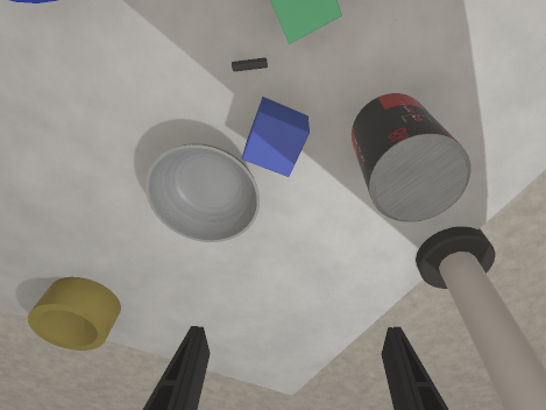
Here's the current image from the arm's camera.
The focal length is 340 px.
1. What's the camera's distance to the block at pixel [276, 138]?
30cm
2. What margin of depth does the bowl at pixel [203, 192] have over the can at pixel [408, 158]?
15cm
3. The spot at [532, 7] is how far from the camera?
28cm
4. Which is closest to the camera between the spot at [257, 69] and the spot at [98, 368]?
the spot at [257, 69]
